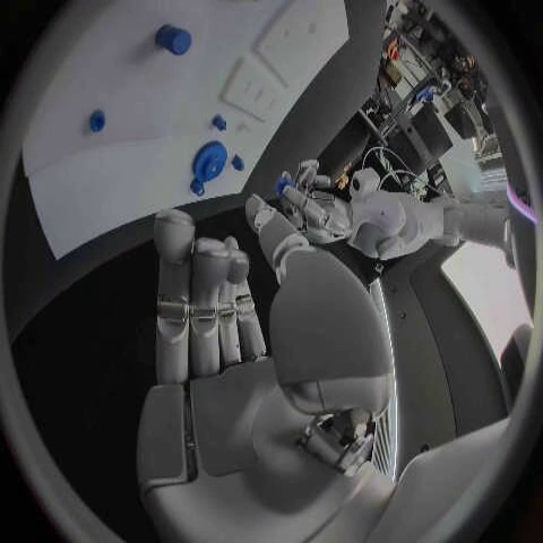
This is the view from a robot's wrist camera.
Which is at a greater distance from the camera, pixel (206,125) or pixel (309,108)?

Pixel (309,108).

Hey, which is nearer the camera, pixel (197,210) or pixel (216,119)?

Pixel (216,119).

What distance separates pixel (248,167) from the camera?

Approx. 31.3 centimetres.

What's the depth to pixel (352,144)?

Approx. 99.9 centimetres.

